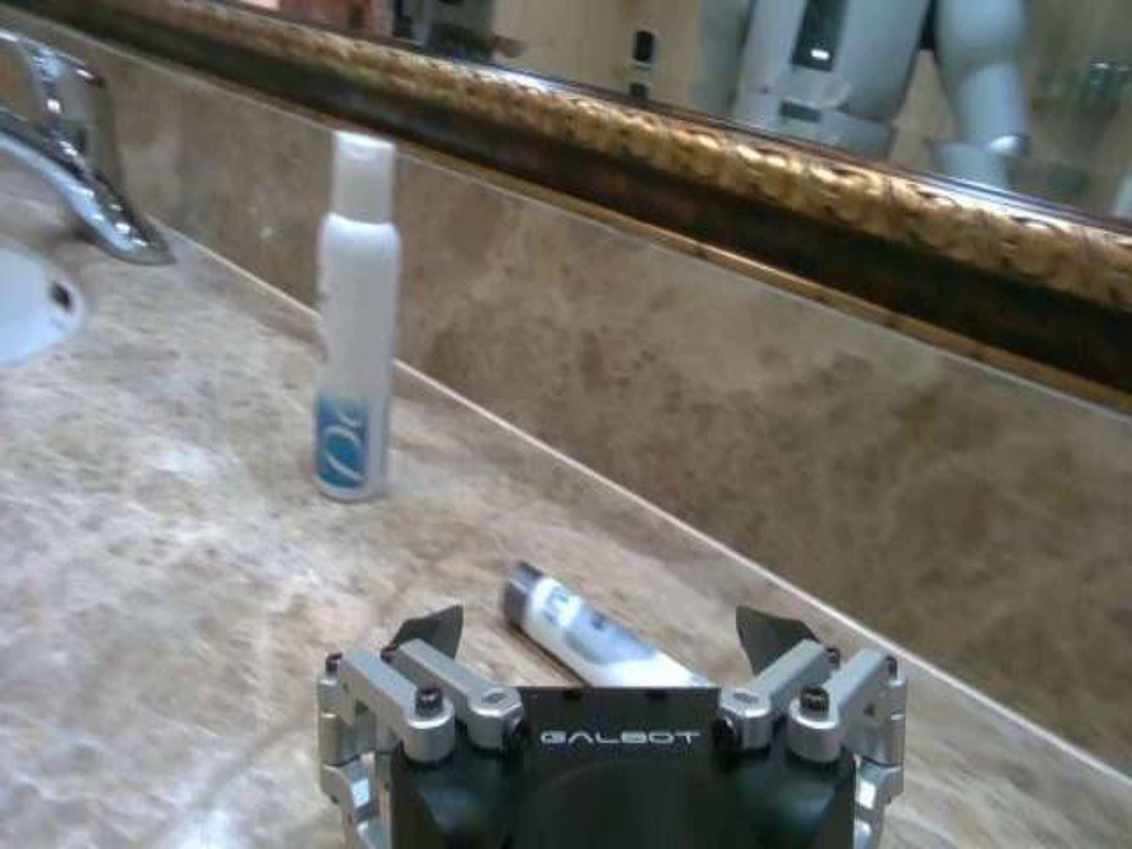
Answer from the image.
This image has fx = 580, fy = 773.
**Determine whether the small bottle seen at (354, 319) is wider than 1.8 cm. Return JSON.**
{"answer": true}

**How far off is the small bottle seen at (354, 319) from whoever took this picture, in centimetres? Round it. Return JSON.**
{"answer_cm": 28}

